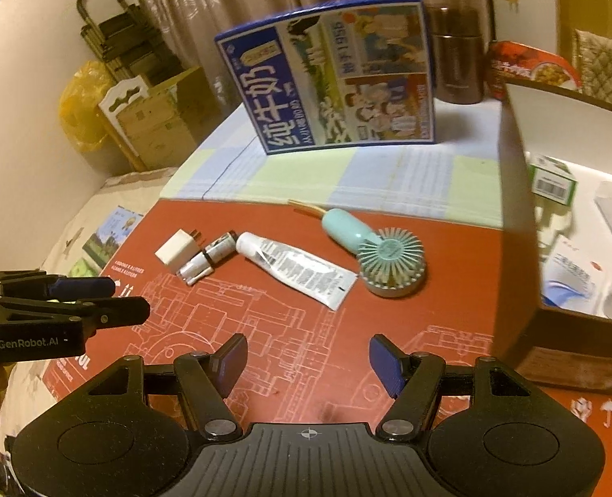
The distance between the lens and pixel (161, 37) is 147.4 centimeters.
Pixel (92, 53) sits deeper in the scene than pixel (260, 68), by 75.9 centimeters.
Pixel (507, 68) is at a depth of 39.7 centimeters.
In the comparison between pixel (91, 230) and pixel (285, 97), the closer to the camera is pixel (285, 97).
From the look of it, pixel (90, 285) is 19.4 centimeters from the camera.
The estimated distance from pixel (92, 53) to pixel (90, 285) is 180.9 centimeters.
